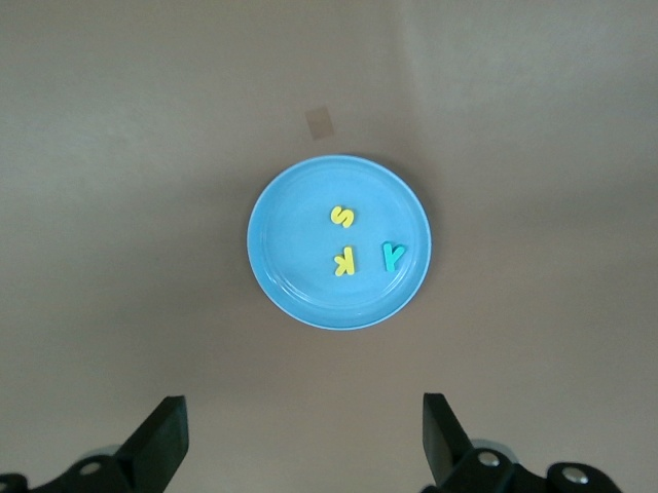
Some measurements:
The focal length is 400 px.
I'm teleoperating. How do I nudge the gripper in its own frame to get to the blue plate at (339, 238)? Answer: right 1.8 cm / up 5.1 cm / forward 28.9 cm
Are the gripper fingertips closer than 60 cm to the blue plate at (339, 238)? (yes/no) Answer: yes
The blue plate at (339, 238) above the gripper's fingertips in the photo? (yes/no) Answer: yes
